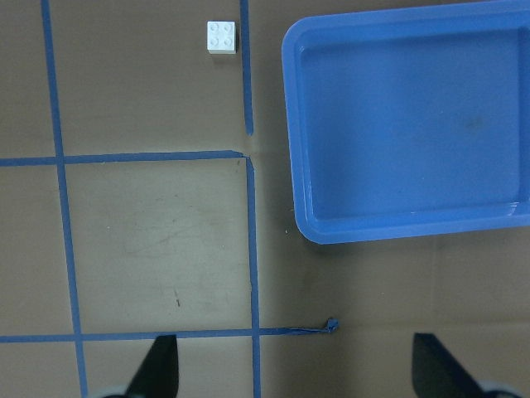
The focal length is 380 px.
Prompt: Relative to the hand, does the white block at (221,31) fall on the left or right?
Response: left

Prompt: Given the gripper's current pointing direction, how far ahead of the fingertips is the white block at (221,31)? (Unit: centimetres)
Response: 31.6

